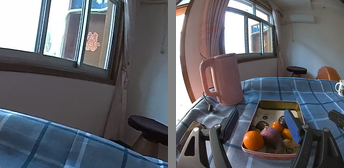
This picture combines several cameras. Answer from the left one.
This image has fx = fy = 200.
Pick the nearer of the surface at 76,136 and the surface at 111,111.
the surface at 76,136
Figure out the depth difference between the surface at 82,61 and the closer surface at 20,134
[m]
about 1.6 m
What distance separates the surface at 111,111 from the surface at 71,89 (m)?
about 0.9 m
